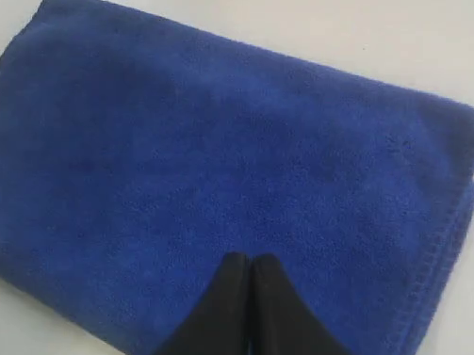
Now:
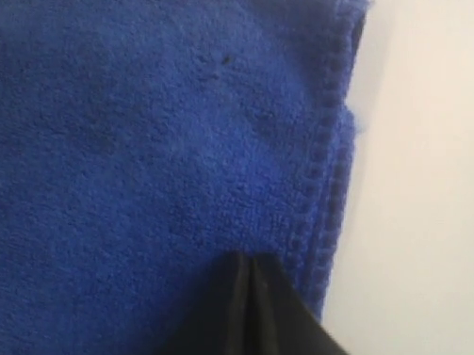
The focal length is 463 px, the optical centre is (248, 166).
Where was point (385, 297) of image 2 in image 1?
out of view
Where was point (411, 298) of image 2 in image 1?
out of view
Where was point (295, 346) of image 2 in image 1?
on the gripper
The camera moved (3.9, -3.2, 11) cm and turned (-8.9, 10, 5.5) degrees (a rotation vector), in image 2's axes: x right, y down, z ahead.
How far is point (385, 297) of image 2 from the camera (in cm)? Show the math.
Match in image 1: out of view, so can't triangulate
Estimated depth ≈ 12.4 cm
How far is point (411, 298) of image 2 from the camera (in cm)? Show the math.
Match in image 1: out of view, so can't triangulate
Estimated depth ≈ 12.4 cm
